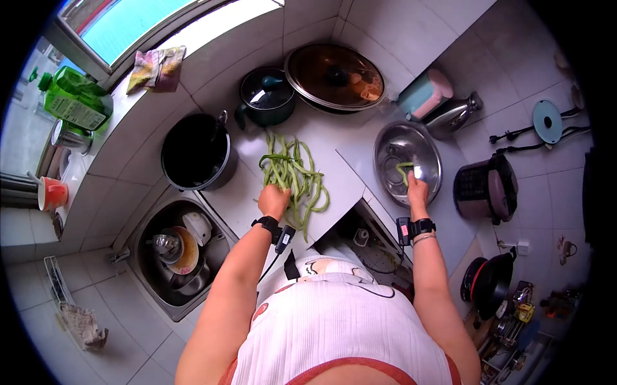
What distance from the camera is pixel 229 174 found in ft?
2.03

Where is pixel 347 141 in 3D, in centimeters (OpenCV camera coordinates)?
(18.4, -20.6, 68.8)

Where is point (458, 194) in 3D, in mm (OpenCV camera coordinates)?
(669, -12, 617)

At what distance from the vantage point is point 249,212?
630mm

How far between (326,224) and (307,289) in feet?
1.31

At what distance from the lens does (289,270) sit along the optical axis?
1.480 feet

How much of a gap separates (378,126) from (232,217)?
0.67m

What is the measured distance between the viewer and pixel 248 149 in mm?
1469

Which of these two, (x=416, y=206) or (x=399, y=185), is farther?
(x=399, y=185)

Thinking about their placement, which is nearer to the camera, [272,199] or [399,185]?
[272,199]

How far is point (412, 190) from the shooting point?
0.44m

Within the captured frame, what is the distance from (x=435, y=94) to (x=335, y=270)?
2.034ft

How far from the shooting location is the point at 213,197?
630 mm

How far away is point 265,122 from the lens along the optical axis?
2.022 feet

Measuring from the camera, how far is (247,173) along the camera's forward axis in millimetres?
634

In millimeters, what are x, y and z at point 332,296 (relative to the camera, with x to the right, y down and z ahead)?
(49, 139, 248)

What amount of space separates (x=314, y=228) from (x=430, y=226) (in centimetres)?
36.4

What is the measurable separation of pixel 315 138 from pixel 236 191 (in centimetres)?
31.8

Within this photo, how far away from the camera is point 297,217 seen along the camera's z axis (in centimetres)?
60.2

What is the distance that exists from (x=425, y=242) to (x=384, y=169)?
351 millimetres
